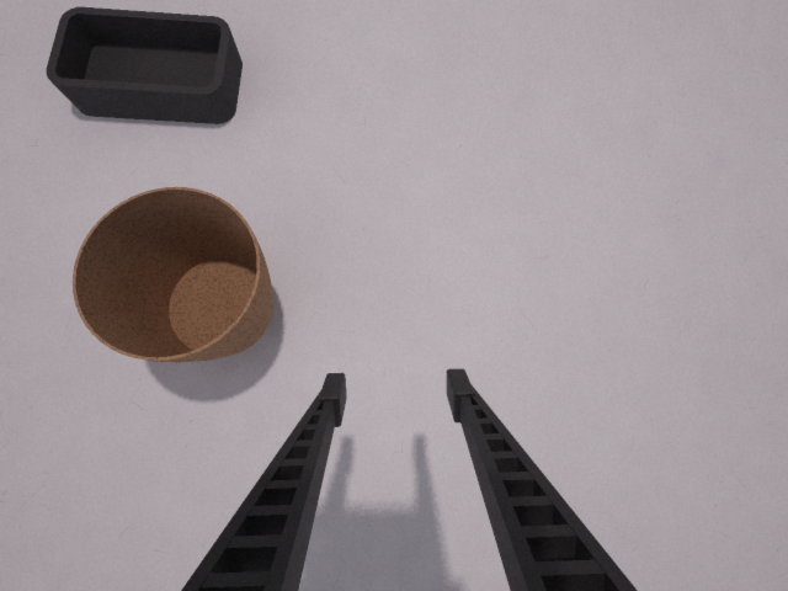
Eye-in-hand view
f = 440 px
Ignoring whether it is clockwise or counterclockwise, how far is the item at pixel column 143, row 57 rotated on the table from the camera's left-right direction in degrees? approximately 2°
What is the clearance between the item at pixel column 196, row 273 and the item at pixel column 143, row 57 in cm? approximately 10 centimeters
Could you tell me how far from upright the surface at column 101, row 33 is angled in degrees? approximately 0°
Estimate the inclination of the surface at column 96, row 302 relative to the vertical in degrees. approximately 4°
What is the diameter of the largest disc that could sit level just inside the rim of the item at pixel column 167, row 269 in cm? approximately 8 centimeters
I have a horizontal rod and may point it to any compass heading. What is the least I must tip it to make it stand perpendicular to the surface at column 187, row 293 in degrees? approximately 90°
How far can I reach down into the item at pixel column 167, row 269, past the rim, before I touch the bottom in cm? approximately 8 centimeters
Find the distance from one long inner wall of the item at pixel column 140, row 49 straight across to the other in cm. approximately 5 centimeters
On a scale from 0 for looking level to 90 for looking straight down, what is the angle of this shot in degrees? approximately 75°
